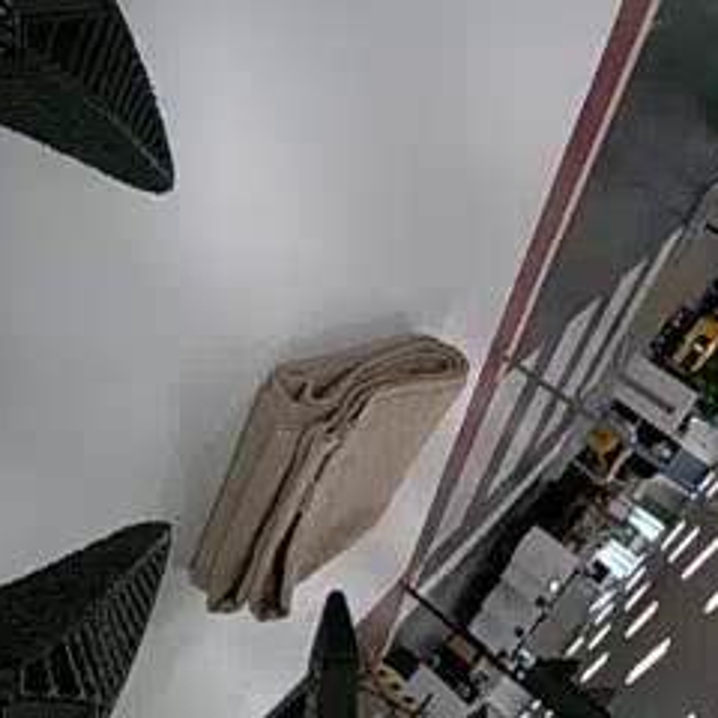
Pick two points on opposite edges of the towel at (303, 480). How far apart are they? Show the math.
Physical size ≈ 21.9 cm
Edges: (223, 610), (393, 336)
Size in the image = √((393 - 223)² + (610 - 336)²) = 322 px
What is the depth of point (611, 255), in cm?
432.3
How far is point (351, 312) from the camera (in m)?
0.404
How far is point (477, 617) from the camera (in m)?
7.678
